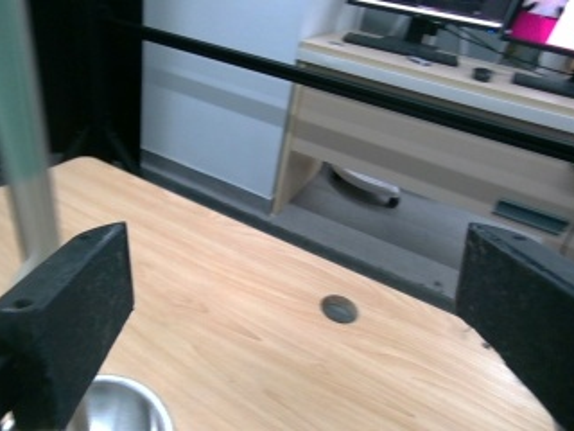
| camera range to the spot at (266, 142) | 5 feet |
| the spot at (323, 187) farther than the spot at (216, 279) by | 5 feet |
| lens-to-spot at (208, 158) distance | 6 feet |
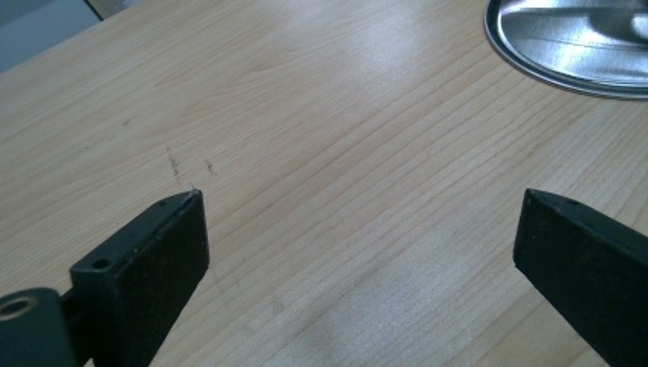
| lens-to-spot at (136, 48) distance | 1 foot |
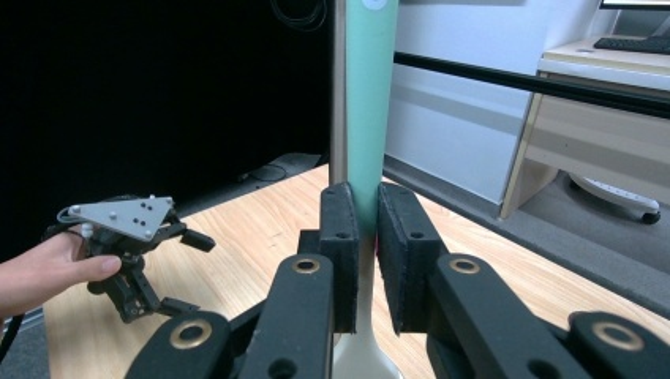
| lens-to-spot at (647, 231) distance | 5 feet |
